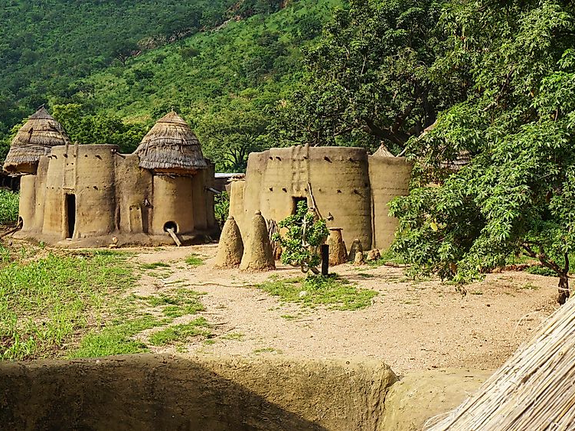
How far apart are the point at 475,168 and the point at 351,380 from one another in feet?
13.3

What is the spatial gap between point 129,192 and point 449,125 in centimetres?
1435

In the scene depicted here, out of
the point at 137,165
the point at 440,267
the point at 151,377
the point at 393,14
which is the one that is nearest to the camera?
the point at 151,377

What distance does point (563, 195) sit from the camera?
282 inches

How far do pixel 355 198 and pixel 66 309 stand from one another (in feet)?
25.8

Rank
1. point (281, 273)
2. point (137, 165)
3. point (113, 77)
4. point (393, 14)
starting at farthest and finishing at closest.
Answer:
1. point (113, 77)
2. point (393, 14)
3. point (137, 165)
4. point (281, 273)

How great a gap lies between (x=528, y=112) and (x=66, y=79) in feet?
188

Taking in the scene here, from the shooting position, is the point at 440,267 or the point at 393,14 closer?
the point at 440,267

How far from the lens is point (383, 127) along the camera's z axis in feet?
83.1

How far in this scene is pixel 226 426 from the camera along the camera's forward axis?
459cm

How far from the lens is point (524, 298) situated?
36.2 feet

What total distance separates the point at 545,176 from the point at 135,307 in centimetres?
716

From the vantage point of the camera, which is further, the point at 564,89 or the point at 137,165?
the point at 137,165

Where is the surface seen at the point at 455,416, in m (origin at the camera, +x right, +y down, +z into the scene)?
(0.78, 0.92, 3.05)

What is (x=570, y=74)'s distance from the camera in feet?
23.3

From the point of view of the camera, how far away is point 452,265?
323 inches

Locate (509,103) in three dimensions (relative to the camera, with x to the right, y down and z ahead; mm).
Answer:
(2977, -1499, 8879)

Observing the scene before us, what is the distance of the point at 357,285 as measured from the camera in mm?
12683

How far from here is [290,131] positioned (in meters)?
26.0

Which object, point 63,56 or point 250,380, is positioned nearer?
point 250,380

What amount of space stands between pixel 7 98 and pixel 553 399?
187 feet

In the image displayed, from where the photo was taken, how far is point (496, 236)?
21.6 feet

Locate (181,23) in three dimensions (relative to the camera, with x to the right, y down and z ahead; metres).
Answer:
(-10.59, -19.26, 66.66)
